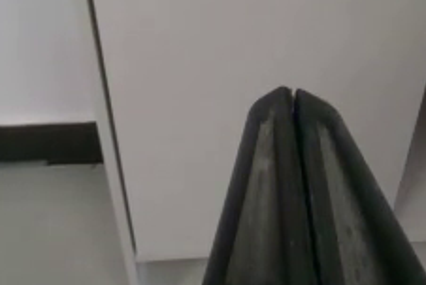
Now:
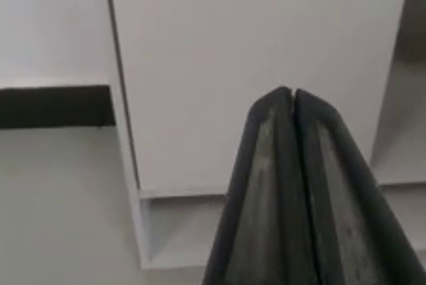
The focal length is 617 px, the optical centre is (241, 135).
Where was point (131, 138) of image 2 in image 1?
[125, 200]
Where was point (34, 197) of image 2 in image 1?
[22, 247]
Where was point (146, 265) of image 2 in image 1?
out of view
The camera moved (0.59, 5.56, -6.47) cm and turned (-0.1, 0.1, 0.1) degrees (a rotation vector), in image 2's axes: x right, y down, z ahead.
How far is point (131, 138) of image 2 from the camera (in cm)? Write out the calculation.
Match in image 1: (125, 200)
Lens distortion: small
With the camera's turn undone = (125, 200) rotated by (0.1, -0.1, -0.1) degrees = (124, 199)
Disparity in y = 199 − 138 = 61 px
Pixels from centre = 199 − 135 = 64 px
Depth = (focal length × move down − pixels from centre × move ahead) / disparity = (617 × 5.56 − 64 × (-6.47)) / 61 = (3430.52 − (-414.08)) / 61 = 3844.6 / 61 = 63.0 cm
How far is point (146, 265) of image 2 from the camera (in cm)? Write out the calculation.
Match in image 1: out of view, so can't triangulate
Depth ≈ 73.8 cm
